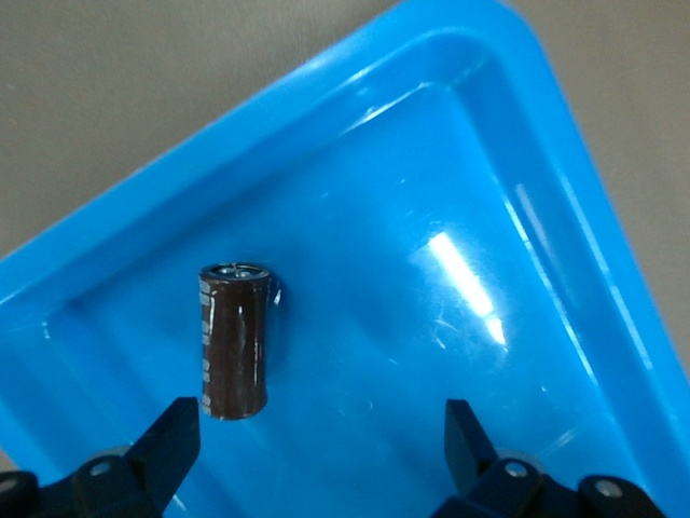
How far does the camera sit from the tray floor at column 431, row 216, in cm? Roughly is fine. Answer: It's roughly 18 cm from the lens.
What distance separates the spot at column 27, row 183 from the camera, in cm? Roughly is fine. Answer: It's about 18 cm away.
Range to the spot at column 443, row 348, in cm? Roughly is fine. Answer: Somewhere near 20 cm.
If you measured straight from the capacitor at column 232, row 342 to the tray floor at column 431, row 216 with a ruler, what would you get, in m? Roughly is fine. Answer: About 0.10 m apart.
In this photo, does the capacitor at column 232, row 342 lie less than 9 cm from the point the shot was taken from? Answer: Nope
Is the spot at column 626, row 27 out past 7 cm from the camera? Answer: Yep
